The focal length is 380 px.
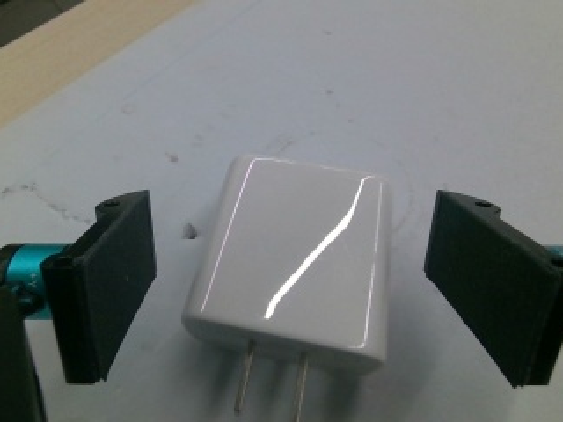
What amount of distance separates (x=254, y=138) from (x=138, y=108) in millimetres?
50

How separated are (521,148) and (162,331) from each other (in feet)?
0.472

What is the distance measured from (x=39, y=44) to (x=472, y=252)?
20.0cm

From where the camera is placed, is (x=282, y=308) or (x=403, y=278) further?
(x=403, y=278)

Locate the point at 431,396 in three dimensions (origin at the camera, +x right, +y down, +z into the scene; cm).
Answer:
(3.9, 4.9, 10.2)

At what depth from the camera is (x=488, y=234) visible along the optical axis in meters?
0.079

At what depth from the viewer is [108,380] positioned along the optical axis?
0.099 m

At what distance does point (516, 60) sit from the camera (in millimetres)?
177

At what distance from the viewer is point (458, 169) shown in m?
0.143

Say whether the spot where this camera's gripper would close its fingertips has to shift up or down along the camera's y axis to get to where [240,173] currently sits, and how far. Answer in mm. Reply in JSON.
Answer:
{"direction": "up", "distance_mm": 18}

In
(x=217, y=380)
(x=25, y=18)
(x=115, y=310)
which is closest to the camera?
(x=115, y=310)

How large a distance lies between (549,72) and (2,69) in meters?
0.244

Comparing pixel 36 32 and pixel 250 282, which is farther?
pixel 36 32

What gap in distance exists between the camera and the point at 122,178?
13.4 centimetres

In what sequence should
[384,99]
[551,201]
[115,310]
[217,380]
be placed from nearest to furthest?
[115,310] < [217,380] < [551,201] < [384,99]

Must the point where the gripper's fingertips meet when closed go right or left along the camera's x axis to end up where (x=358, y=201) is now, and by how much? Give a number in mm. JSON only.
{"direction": "right", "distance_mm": 18}

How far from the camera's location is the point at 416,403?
0.101 meters

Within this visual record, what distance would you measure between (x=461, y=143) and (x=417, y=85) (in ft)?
0.110

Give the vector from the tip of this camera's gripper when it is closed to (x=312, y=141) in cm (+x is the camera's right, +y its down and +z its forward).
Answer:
(0.9, -3.4, 3.3)

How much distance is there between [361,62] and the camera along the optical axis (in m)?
0.172

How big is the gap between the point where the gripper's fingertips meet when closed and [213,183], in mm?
37

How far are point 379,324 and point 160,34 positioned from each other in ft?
0.533

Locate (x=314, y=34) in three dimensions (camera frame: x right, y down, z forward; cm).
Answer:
(1.5, -8.4, 18.1)

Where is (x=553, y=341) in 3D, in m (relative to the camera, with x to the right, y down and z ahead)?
(0.046, 0.022, 0.067)

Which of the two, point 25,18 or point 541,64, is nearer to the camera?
point 541,64

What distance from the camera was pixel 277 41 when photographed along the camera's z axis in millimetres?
178

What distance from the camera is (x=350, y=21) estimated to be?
0.188m
